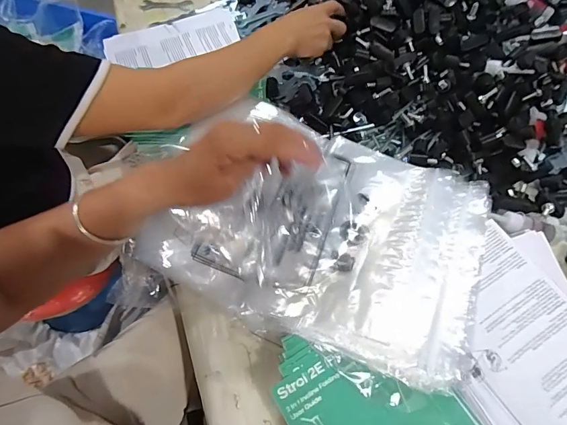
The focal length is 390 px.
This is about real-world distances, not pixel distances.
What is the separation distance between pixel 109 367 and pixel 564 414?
51.8 cm

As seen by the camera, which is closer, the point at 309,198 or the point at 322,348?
the point at 322,348

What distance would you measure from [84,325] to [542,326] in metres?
1.007

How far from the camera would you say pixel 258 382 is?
410 mm

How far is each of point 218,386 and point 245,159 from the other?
0.804 feet

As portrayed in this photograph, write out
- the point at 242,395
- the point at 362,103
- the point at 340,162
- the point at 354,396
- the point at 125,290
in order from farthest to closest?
the point at 125,290, the point at 362,103, the point at 340,162, the point at 242,395, the point at 354,396

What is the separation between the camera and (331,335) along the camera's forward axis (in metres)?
0.381

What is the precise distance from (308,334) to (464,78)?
1.399 feet

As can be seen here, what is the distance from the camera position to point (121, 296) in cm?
101.3

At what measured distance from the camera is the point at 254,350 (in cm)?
42.8

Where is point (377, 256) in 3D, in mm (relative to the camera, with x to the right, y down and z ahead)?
(102, 48, 428)

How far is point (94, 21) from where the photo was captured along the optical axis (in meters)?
1.232

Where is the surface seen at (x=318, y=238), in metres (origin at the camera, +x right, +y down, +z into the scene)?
(0.041, 0.030, 0.459)

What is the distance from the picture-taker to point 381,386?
367mm

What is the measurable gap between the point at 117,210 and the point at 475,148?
1.519 ft

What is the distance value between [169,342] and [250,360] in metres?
0.152

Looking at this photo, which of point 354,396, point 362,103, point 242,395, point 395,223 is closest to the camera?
point 354,396

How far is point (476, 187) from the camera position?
1.538 feet

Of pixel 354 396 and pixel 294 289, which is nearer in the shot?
pixel 354 396

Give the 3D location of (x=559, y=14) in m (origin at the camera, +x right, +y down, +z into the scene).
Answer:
(0.432, -0.309, 0.616)

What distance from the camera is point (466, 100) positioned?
55.3 cm

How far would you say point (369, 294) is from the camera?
0.398m
